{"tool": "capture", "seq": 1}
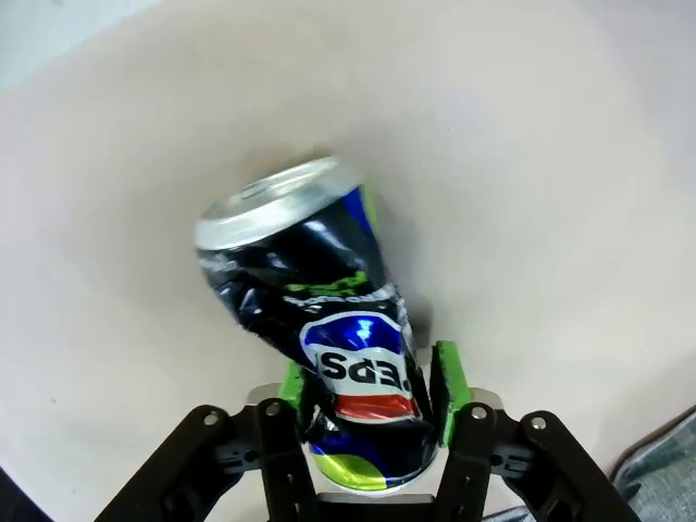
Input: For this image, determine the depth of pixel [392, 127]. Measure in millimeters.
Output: 124
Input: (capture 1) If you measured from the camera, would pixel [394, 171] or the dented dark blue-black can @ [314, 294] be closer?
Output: dented dark blue-black can @ [314, 294]
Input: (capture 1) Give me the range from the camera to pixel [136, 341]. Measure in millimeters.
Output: 143
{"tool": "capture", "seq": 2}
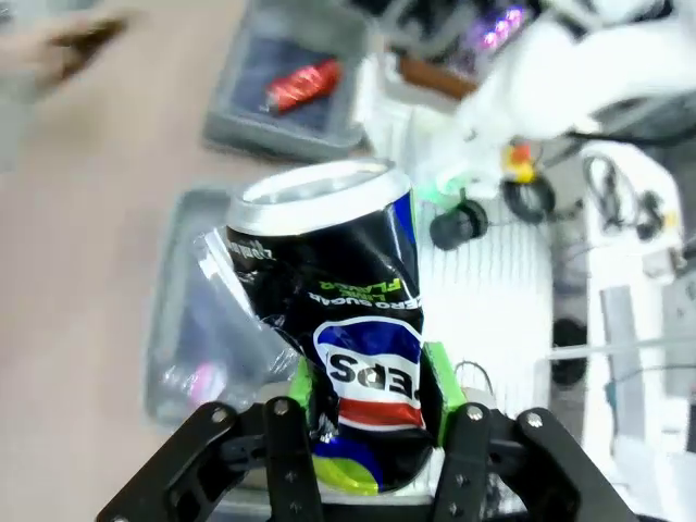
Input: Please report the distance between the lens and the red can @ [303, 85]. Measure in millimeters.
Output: 630
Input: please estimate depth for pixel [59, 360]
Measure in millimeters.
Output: 411
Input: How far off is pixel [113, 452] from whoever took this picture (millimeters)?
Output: 411
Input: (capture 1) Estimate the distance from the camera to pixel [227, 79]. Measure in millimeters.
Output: 112
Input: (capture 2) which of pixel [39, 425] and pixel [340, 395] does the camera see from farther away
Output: pixel [39, 425]
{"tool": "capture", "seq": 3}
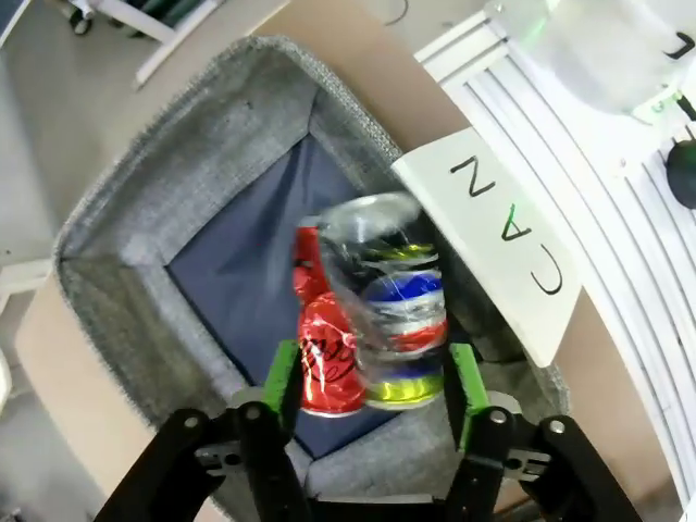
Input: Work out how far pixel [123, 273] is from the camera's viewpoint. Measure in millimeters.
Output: 286
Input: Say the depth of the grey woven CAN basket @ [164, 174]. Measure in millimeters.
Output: 251
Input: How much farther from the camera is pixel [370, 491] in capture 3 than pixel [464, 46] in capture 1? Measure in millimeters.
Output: 167
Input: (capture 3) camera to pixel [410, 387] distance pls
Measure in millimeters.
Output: 184
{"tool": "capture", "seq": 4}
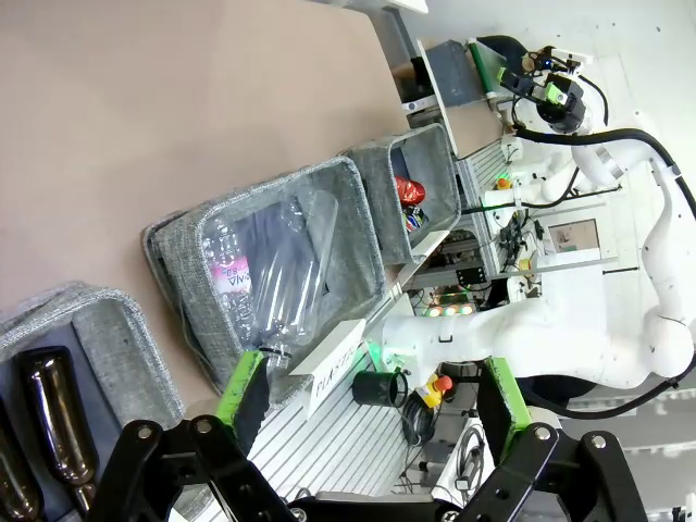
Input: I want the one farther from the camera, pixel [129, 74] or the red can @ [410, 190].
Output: red can @ [410, 190]
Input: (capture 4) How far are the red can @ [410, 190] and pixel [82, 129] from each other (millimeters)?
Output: 616
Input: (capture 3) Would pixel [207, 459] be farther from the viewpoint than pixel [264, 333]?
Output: no
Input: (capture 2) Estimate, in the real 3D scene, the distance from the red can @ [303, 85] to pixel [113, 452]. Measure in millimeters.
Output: 649
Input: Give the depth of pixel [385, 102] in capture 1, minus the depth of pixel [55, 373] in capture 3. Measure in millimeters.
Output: -256
